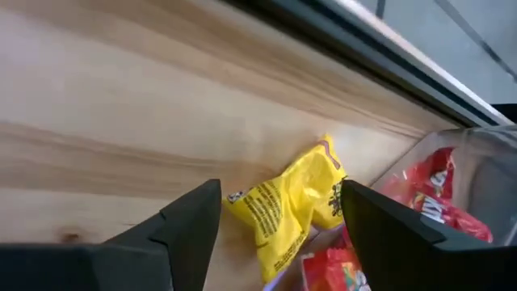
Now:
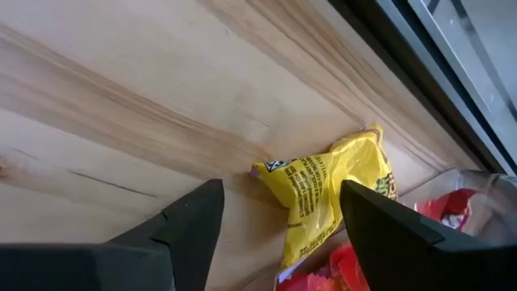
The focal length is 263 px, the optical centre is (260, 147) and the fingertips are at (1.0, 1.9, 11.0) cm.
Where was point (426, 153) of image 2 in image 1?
[403, 127]
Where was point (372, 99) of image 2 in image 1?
[343, 98]
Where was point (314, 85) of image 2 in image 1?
[291, 103]
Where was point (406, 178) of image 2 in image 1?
[389, 152]
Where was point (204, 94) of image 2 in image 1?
[206, 137]
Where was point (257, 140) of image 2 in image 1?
[254, 159]
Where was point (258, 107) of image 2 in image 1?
[249, 133]
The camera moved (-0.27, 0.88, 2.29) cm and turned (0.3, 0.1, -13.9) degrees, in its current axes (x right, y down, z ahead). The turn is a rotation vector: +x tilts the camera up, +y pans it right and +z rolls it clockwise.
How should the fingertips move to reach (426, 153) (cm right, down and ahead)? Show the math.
In image 1: (403, 127)
Lens distortion: small
Without the rotation = (403, 127) rotated by (-0.3, -0.1, 13.9) degrees = (403, 163)
Disparity in x = 403 − 426 = -23 px
Pixels from centre = 403 − 260 = 143 px
Depth = (focal length × move right − pixels from centre × move ahead) / disparity = (263 × (-0.27) − 143 × 2.29) / (-23) = (-71.01 − 327.47) / (-23) = -398.48 / (-23) = 17.3 cm
Right of the camera ≈ 11.1 cm
Down from the camera ≈ 0.4 cm
Offset = (right, down, depth) − fingertips = (11.1, 0.4, 17.3) − (1.0, 1.9, 11.0) = (10.1, -1.5, 6.3) cm
Between the fingers? no
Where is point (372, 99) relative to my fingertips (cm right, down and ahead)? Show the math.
In image 1: (343, 98)
Lens distortion: small
Without the rotation = (343, 98) rotated by (-0.3, -0.1, 13.9) degrees = (352, 121)
Disparity in y = 121 − 99 = 22 px
Pixels from centre = 121 − 147 = -26 px
Depth = (focal length × move down − pixels from centre × move ahead) / disparity = (263 × 0.88 − (-26) × 2.29) / 22 = (231.44 − (-59.54)) / 22 = 290.98 / 22 = 13.2 cm
Right of the camera = (x − centre x) × depth / focal length = (372 − 260) × 13.2 / 263 = 5.6 cm
Down from the camera = (y − centre y) × depth / focal length = (99 − 147) × 13.2 / 263 = -2.4 cm
Offset = (right, down, depth) − fingertips = (5.6, -2.4, 13.2) − (1.0, 1.9, 11.0) = (4.6, -4.3, 2.2) cm
Between the fingers? no
